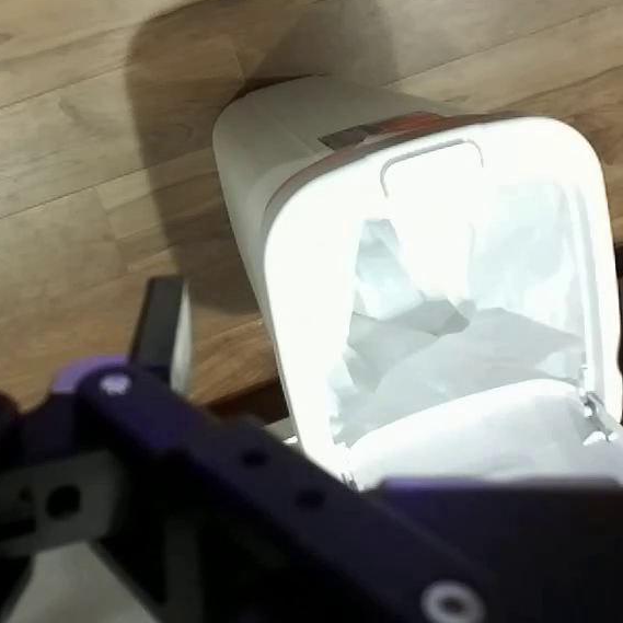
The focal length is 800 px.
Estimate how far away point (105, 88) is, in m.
1.17
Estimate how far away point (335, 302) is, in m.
0.76
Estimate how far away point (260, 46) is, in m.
1.20
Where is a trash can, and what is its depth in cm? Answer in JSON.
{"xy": [447, 268], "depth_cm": 97.0}
